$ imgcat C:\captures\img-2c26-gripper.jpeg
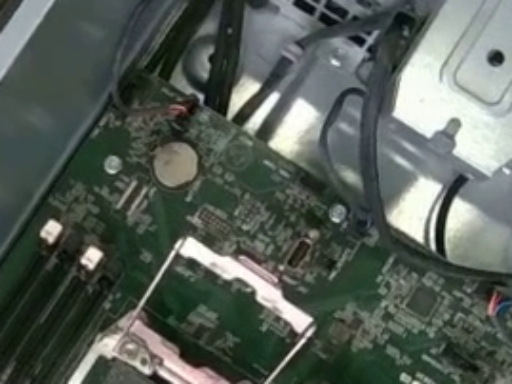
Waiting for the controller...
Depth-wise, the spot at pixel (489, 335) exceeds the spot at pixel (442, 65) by 2.8 inches.
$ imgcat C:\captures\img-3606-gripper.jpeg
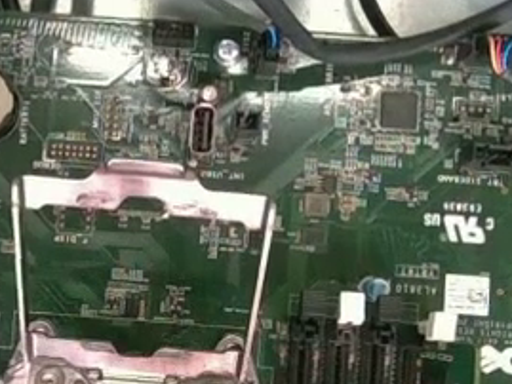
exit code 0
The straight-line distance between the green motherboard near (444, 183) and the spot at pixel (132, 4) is 4.4 inches.
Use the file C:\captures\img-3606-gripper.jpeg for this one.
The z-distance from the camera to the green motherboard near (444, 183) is 9.1 inches.
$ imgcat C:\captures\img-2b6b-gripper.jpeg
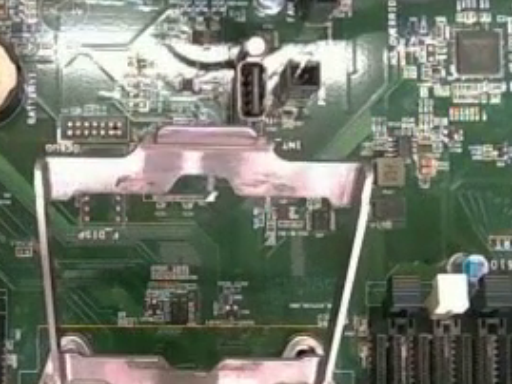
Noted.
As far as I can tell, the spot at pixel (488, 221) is 7.6 inches from the camera.
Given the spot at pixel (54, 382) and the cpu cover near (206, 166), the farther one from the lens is the spot at pixel (54, 382).
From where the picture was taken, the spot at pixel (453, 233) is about 7.5 inches away.
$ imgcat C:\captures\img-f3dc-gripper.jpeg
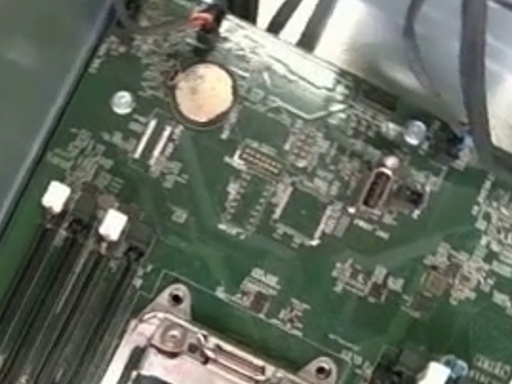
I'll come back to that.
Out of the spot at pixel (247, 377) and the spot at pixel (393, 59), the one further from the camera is the spot at pixel (393, 59).
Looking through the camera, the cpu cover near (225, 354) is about 9.8 inches away.
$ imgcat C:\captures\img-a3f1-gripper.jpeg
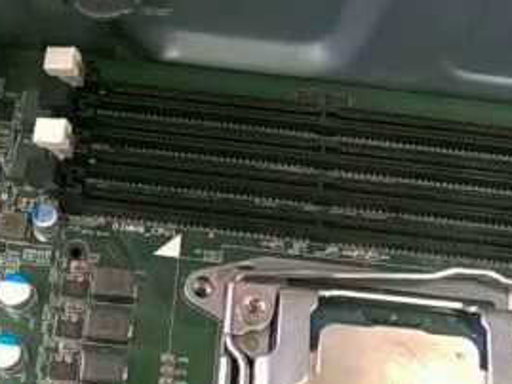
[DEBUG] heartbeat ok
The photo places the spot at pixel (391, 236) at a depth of 7.8 inches.
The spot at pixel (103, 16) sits 7.6 inches from the camera.
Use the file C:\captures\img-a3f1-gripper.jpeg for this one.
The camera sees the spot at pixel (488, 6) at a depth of 7.4 inches.
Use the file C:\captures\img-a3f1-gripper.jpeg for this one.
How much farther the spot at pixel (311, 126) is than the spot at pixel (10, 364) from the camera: 1.6 inches.
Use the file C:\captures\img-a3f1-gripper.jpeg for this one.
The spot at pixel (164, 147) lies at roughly 7.7 inches from the camera.
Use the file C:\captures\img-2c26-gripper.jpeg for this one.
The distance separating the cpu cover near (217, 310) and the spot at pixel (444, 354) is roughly 3.9 inches.
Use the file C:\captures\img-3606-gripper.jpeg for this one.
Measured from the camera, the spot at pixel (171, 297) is 8.5 inches away.
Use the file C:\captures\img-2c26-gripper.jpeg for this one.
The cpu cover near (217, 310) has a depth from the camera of 12.8 inches.
